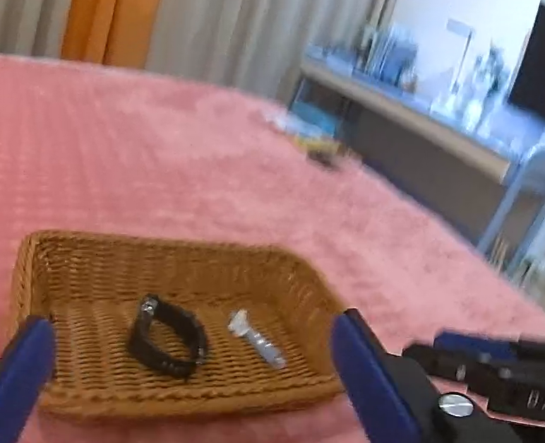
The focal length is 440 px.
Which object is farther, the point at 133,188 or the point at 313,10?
the point at 313,10

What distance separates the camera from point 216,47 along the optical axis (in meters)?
2.09

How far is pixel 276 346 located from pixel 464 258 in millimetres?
581

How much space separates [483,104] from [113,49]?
71.21 inches

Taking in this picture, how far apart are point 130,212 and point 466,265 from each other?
639 millimetres

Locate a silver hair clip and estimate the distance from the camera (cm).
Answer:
(257,340), 38.4 cm

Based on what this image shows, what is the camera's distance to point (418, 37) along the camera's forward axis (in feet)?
7.43

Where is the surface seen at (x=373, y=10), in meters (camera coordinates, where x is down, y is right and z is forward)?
(-1.265, 0.659, 2.397)

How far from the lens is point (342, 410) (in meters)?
0.37

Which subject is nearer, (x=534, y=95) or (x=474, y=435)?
(x=474, y=435)

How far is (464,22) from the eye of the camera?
1.99 meters

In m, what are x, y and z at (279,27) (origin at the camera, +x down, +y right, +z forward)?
(-1.036, 0.065, 2.191)

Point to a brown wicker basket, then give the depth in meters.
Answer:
(82, 403), 0.220 meters

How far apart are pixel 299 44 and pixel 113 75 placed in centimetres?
133.1

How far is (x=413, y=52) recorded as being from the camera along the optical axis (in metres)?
2.27

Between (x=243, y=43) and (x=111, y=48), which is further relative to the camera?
(x=243, y=43)

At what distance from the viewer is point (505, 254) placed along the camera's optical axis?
1.75 m

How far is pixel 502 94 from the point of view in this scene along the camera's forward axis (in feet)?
5.98

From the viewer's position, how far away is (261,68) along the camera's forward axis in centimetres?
226.4

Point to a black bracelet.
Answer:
(165, 340)

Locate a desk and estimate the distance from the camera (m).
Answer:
(407, 107), 1.700 m
